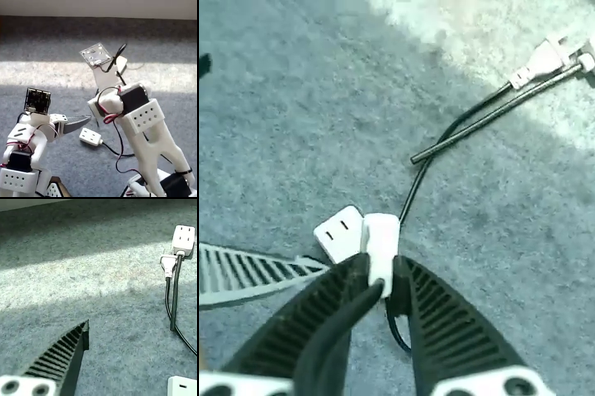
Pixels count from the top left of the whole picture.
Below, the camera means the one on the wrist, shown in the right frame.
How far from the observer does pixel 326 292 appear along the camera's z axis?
105 millimetres

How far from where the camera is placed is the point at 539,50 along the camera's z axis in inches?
9.66

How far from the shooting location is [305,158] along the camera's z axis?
257 millimetres

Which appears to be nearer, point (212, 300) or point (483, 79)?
point (212, 300)

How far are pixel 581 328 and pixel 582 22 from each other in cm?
21.0

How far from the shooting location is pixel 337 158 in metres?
0.257

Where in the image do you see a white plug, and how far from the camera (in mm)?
(382, 238), 141 mm

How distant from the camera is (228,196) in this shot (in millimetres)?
258

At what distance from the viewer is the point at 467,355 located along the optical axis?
0.084m

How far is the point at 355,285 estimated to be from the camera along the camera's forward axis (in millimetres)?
113

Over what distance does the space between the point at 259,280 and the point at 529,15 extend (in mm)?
238

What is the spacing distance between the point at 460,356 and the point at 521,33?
0.770 feet

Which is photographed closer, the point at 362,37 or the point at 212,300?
the point at 212,300

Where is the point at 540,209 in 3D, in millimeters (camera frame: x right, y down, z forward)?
(98, 8, 253)

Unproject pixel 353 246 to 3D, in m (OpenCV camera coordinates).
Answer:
(-0.028, 0.031, 0.240)

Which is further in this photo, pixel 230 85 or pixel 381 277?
pixel 230 85

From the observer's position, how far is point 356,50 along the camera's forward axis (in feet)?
0.835

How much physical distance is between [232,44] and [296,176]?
99mm
